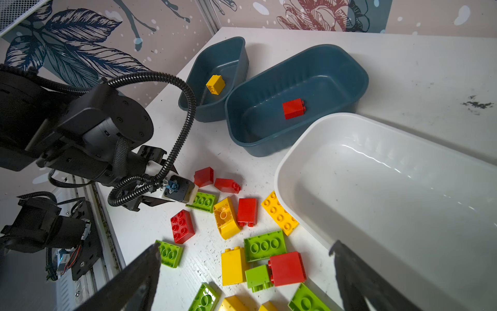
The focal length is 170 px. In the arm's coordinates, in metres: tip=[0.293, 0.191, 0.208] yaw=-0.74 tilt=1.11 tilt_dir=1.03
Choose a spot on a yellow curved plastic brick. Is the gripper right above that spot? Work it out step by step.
Yellow curved plastic brick: pixel (228, 228)
Where the gripper would land: (294, 267)
Gap right in the image ≈ -0.101 m
Gap up in the image ≈ 0.056 m
Image right, in the arm's axes = (cos(yaw), sin(yaw)) = (cos(-0.74), sin(-0.74)) = (0.738, -0.674)
Image up, in the arm's axes = (-sin(yaw), cos(yaw)) = (0.674, 0.738)
Move = gap right * image right + gap up * image up = -0.101 * (0.738, -0.674) + 0.056 * (0.674, 0.738) = (-0.037, 0.109) m
Goal = tip + move = (0.293, 0.191) + (-0.037, 0.109) = (0.256, 0.300) m
Length of the move = sqrt((-0.037)^2 + 0.109^2) = 0.115 m
Lined up (within 0.02 m)? 0.115 >= 0.02, so no
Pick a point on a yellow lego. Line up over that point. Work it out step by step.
Yellow lego: pixel (287, 223)
Where the gripper would land: (294, 267)
Gap right in the image ≈ -0.005 m
Gap up in the image ≈ 0.055 m
Image right, in the arm's axes = (cos(yaw), sin(yaw)) = (cos(-0.74), sin(-0.74)) = (0.738, -0.674)
Image up, in the arm's axes = (-sin(yaw), cos(yaw)) = (0.674, 0.738)
Move = gap right * image right + gap up * image up = -0.005 * (0.738, -0.674) + 0.055 * (0.674, 0.738) = (0.033, 0.044) m
Goal = tip + move = (0.293, 0.191) + (0.033, 0.044) = (0.326, 0.235) m
Length of the move = sqrt(0.033^2 + 0.044^2) = 0.055 m
Already lined up (within 0.02 m)? 0.055 >= 0.02, so no
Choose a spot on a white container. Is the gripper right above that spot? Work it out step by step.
White container: pixel (377, 189)
Where the gripper would land: (294, 267)
Gap right in the image ≈ 0.128 m
Gap up in the image ≈ 0.087 m
Image right, in the arm's axes = (cos(yaw), sin(yaw)) = (cos(-0.74), sin(-0.74)) = (0.738, -0.674)
Image up, in the arm's axes = (-sin(yaw), cos(yaw)) = (0.674, 0.738)
Move = gap right * image right + gap up * image up = 0.128 * (0.738, -0.674) + 0.087 * (0.674, 0.738) = (0.153, -0.022) m
Goal = tip + move = (0.293, 0.191) + (0.153, -0.022) = (0.446, 0.169) m
Length of the move = sqrt(0.153^2 + (-0.022)^2) = 0.155 m
Lined up (within 0.02 m)? 0.155 >= 0.02, so no
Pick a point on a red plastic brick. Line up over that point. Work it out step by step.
Red plastic brick: pixel (183, 231)
Where the gripper would land: (294, 267)
Gap right in the image ≈ -0.191 m
Gap up in the image ≈ 0.058 m
Image right, in the arm's axes = (cos(yaw), sin(yaw)) = (cos(-0.74), sin(-0.74)) = (0.738, -0.674)
Image up, in the arm's axes = (-sin(yaw), cos(yaw)) = (0.674, 0.738)
Move = gap right * image right + gap up * image up = -0.191 * (0.738, -0.674) + 0.058 * (0.674, 0.738) = (-0.102, 0.172) m
Goal = tip + move = (0.293, 0.191) + (-0.102, 0.172) = (0.191, 0.363) m
Length of the move = sqrt((-0.102)^2 + 0.172^2) = 0.200 m
Already lined up (within 0.02 m)? 0.200 >= 0.02, so no
